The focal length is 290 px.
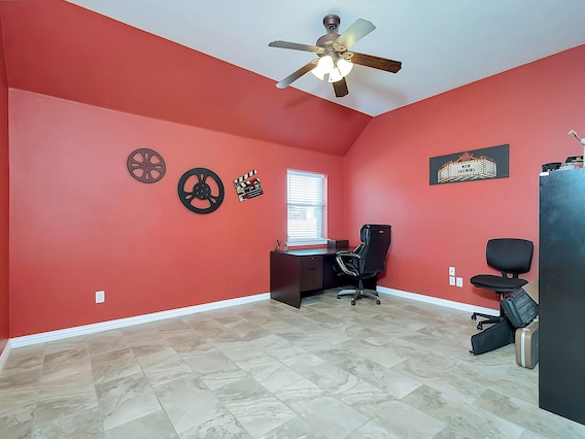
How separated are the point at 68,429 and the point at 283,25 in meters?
3.21

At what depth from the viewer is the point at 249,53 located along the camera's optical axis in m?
3.02

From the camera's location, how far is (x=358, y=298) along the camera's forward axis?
4243mm

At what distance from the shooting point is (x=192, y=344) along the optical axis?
9.24ft

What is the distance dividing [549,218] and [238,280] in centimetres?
347

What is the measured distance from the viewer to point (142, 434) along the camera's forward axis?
64.5 inches

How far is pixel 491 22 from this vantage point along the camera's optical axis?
2.45m

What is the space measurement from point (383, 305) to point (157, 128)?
12.0 ft

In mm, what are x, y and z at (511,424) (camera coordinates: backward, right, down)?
(-1606, 1242, 1158)

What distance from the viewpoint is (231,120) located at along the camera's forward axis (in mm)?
3898

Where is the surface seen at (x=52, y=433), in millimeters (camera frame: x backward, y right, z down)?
(-1679, -1318, 1175)

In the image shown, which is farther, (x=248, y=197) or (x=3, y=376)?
(x=248, y=197)

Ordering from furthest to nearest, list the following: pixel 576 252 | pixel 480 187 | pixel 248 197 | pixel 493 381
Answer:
pixel 248 197 > pixel 480 187 > pixel 493 381 > pixel 576 252

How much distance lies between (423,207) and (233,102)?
296 cm

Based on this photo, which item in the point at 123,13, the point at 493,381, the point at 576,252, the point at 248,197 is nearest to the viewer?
the point at 576,252

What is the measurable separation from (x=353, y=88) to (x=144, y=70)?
7.84ft

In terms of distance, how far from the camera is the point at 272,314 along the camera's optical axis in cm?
367

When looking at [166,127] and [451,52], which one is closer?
[451,52]

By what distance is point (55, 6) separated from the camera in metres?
2.35

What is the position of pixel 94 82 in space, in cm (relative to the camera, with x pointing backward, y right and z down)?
(-296, -193, -133)

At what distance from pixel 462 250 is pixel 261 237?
2765 millimetres

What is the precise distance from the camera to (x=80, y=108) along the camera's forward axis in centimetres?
311
